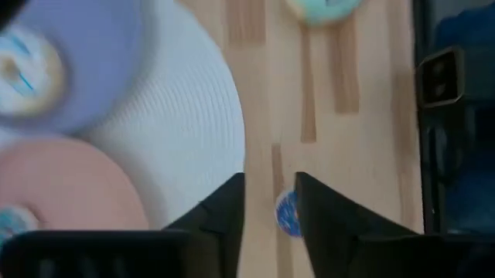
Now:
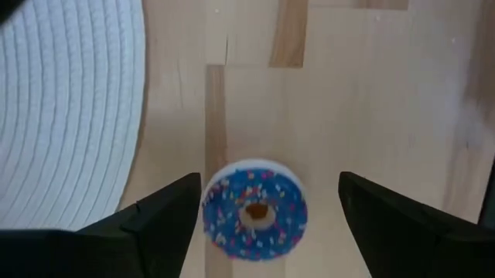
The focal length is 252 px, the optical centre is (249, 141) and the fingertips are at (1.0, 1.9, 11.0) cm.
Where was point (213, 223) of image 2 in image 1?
[283, 217]
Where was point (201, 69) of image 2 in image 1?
[269, 145]
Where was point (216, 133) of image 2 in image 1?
[278, 175]
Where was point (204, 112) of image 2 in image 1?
[272, 164]
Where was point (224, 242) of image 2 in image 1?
[289, 227]
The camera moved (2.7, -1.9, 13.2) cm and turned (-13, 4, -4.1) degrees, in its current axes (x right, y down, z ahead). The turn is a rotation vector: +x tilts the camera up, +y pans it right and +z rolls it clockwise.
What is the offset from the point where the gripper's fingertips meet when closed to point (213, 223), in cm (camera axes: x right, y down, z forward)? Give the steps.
Same point in image 1: (283, 217)
Lens distortion: small
With the camera's turn undone = (283, 217) rotated by (13, -4, 4.1) degrees = (261, 159)
Shift in y = 159 - 223 = -64 px
Pixels from centre = 159 - 141 = 18 px
Depth = (focal length · move down - pixels from centre · move ahead) / shift = (252 · (-1.9) - 18 · 13.2) / (-64) = (-478.8 - 237.6) / (-64) = -716.4 / (-64) = 11.2 cm
Right of the camera = (x - centre x) · depth / focal length = (213 - 249) · 11.2 / 252 = -1.6 cm
Down from the camera = (y - centre y) · depth / focal length = (223 - 141) · 11.2 / 252 = 3.6 cm
Offset = (right, down, depth) - fingertips = (-1.6, 3.6, 11.2) - (1.0, 1.9, 11.0) = (-2.6, 1.7, 0.2) cm
If I closed now, would that point be between the fingertips? maybe
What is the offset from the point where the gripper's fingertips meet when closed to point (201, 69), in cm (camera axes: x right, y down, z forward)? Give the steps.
Same point in image 1: (269, 145)
Lens distortion: small
With the camera's turn undone = (269, 145) rotated by (13, -4, 4.1) degrees = (253, 88)
Shift in x = 253 - 201 = 52 px
Pixels from centre = 253 - 249 = 4 px
Depth = (focal length · move right - pixels from centre · move ahead) / shift = (252 · 2.7 - 4 · 13.2) / 52 = (680.4 - 52.8) / 52 = 627.6 / 52 = 12.1 cm
Right of the camera = (x - centre x) · depth / focal length = (201 - 249) · 12.1 / 252 = -2.3 cm
Down from the camera = (y - centre y) · depth / focal length = (69 - 141) · 12.1 / 252 = -3.5 cm
Offset = (right, down, depth) - fingertips = (-2.3, -3.5, 12.1) - (1.0, 1.9, 11.0) = (-3.3, -5.4, 1.1) cm
If I closed now, would that point be between the fingertips? no
